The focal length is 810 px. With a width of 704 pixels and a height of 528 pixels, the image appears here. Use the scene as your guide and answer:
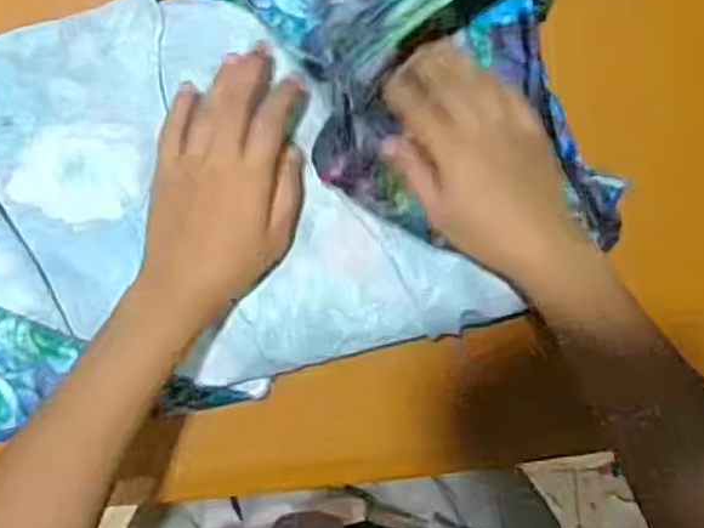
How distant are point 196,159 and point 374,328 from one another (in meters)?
0.151

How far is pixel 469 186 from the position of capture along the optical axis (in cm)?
46.4

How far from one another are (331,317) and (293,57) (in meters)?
0.162

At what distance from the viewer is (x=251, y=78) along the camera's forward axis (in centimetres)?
45.3

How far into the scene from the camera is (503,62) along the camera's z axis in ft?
1.660

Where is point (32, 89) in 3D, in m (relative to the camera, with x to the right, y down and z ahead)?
(-0.195, -0.106, 0.468)

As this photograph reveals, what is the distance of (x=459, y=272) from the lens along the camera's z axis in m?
0.493

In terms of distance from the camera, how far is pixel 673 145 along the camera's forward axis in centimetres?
61.6

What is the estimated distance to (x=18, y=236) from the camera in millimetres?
461

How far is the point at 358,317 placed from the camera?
50.1 centimetres

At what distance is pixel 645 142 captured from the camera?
0.626 metres

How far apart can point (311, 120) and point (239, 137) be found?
0.067 metres

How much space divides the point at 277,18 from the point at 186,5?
0.058 m

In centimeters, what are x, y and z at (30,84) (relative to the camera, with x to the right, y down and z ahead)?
(-19.6, -10.9, 46.8)

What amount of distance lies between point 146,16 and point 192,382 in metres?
0.230

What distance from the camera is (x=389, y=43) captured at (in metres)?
0.435

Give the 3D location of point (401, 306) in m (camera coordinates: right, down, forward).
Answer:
(0.027, 0.023, 0.500)
